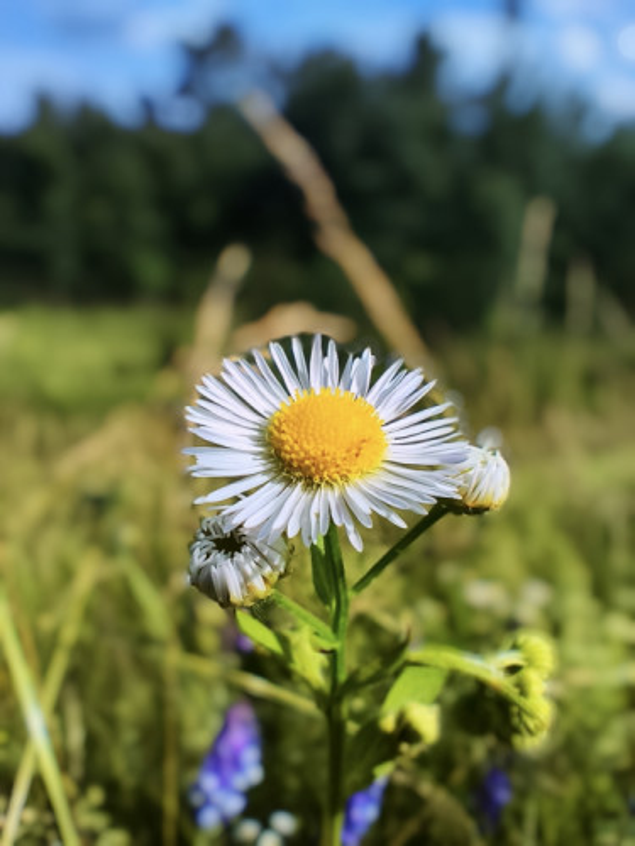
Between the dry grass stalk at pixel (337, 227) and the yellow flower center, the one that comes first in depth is the yellow flower center.
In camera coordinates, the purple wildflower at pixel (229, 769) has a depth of 16.1 centimetres.
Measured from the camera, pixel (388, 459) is 10.5 centimetres away.
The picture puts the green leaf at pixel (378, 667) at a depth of 11.3 centimetres.
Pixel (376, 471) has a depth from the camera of 10.5 centimetres.
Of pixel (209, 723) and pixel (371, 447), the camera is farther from pixel (209, 723).
